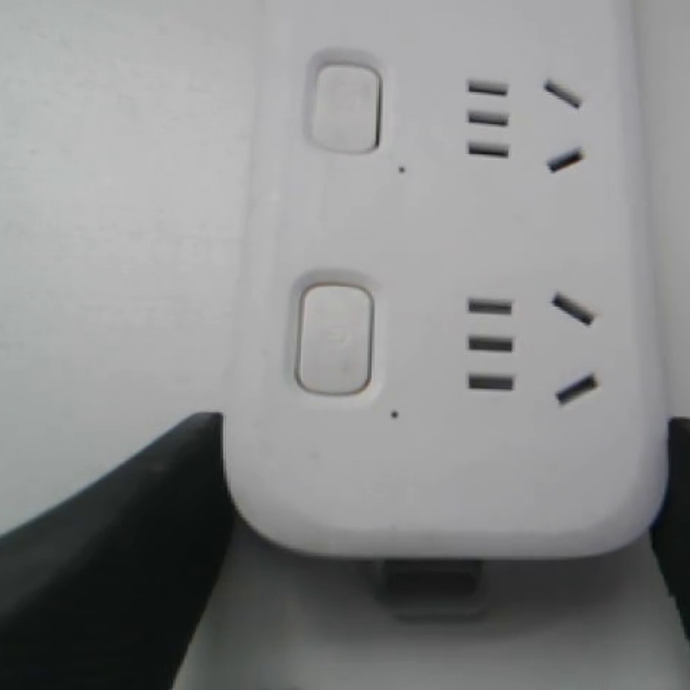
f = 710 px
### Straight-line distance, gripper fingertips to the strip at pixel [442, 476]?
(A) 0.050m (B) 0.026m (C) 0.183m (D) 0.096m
(B)

